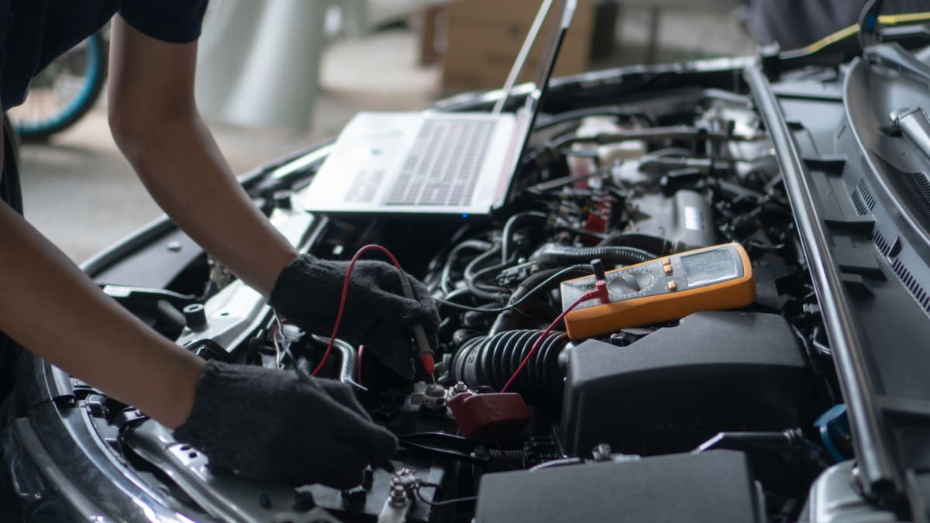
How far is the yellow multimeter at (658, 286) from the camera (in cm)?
91.2
